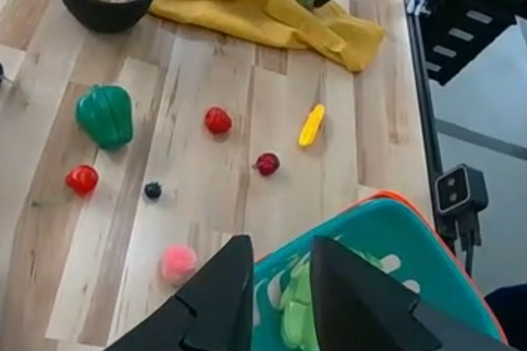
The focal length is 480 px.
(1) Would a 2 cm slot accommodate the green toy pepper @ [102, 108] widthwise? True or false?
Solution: False.
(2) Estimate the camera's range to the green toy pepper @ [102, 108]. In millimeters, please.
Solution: Approximately 402 mm.
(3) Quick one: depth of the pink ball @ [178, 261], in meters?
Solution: Approximately 0.382 m.
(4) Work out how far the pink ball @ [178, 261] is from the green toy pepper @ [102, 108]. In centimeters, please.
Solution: Approximately 14.2 cm.
